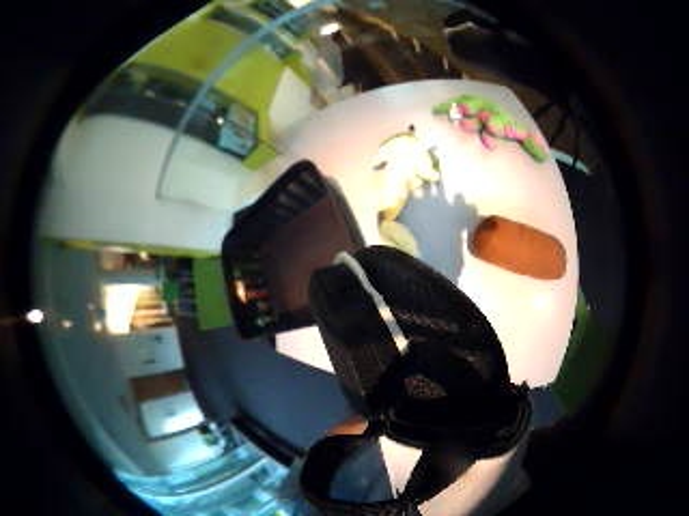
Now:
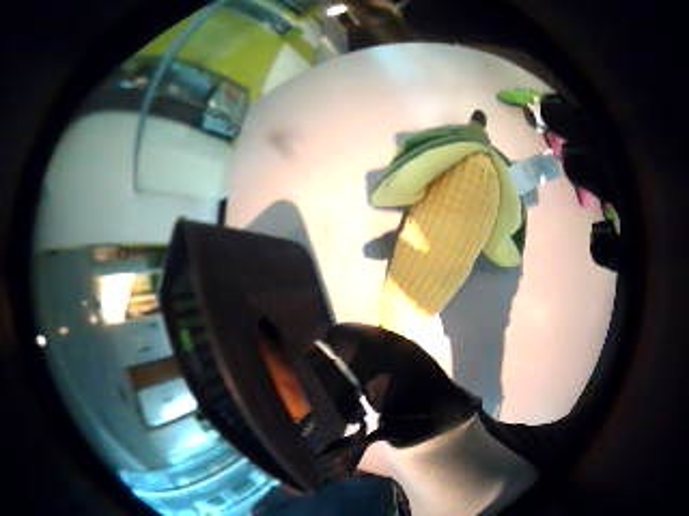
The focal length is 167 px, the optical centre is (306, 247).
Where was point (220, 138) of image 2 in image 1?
[235, 156]
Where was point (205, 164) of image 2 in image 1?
[221, 178]
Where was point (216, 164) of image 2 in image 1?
[230, 179]
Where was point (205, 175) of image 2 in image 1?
[221, 188]
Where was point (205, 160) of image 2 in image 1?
[221, 175]
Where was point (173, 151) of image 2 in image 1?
[192, 165]
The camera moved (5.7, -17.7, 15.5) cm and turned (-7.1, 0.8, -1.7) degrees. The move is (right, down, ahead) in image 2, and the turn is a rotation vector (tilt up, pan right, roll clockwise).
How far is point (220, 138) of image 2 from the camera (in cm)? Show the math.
In image 1: (235, 156)
Lens distortion: too large to triangulate
Estimated depth ≈ 153.4 cm
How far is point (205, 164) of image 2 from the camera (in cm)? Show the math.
In image 1: (221, 178)
Lens distortion: too large to triangulate
Estimated depth ≈ 146.7 cm
